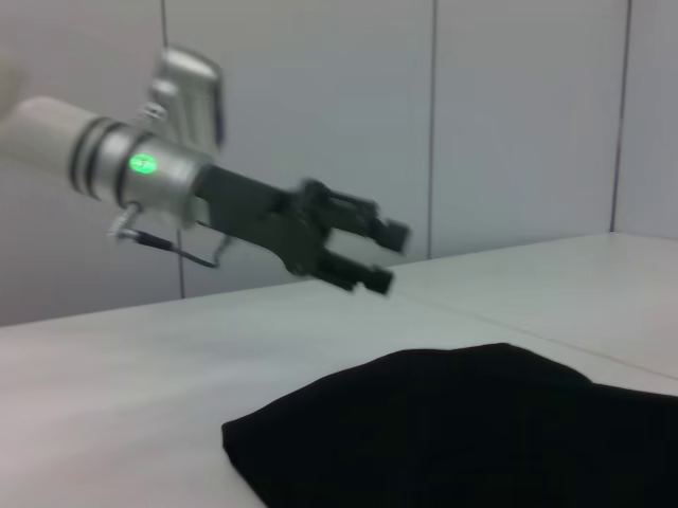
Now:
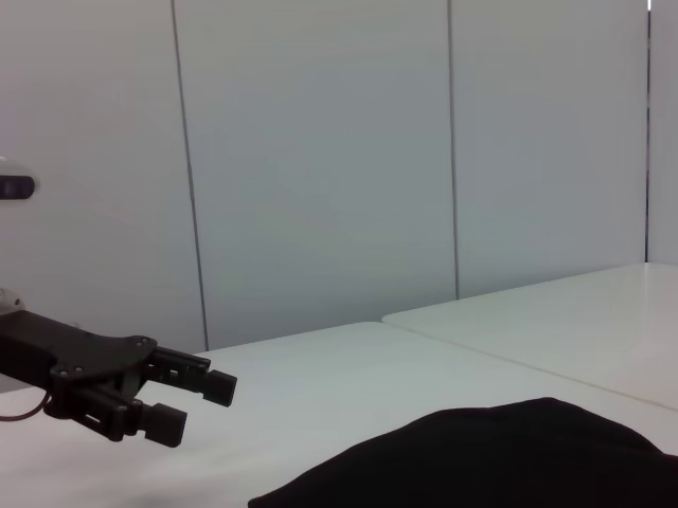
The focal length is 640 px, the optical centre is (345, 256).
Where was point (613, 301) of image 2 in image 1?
[576, 266]
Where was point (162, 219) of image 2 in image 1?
hidden
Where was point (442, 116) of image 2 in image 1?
[422, 80]
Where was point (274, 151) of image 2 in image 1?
[256, 106]
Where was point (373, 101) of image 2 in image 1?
[355, 60]
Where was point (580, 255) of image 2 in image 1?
[548, 222]
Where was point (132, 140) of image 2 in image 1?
[114, 87]
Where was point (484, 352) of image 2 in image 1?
[451, 308]
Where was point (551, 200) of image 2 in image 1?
[523, 167]
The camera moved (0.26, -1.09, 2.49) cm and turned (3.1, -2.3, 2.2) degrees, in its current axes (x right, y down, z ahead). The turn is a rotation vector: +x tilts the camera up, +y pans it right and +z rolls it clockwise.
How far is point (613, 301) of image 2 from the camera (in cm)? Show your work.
Same point in image 1: (576, 266)
Lens distortion: small
Without the rotation = (576, 266) rotated by (-3.1, 2.3, -2.2) degrees = (607, 292)
Shift in y = 292 − 301 = -9 px, too small to triangulate
Estimated depth ≈ 90.4 cm
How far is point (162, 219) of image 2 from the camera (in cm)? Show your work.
Same point in image 1: hidden, so can't triangulate
Estimated depth ≈ 83.9 cm
